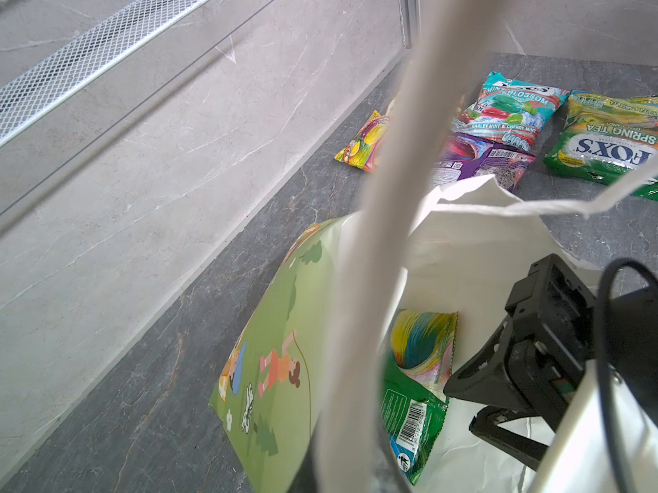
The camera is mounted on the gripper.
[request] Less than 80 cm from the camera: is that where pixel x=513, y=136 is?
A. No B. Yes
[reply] B
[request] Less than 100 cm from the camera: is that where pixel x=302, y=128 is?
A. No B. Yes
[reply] B
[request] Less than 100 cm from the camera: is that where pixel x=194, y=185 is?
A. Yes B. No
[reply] A
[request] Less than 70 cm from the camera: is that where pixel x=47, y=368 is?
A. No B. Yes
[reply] B
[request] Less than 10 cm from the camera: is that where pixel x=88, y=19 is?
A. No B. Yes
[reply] A
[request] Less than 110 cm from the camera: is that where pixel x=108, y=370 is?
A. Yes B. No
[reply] A
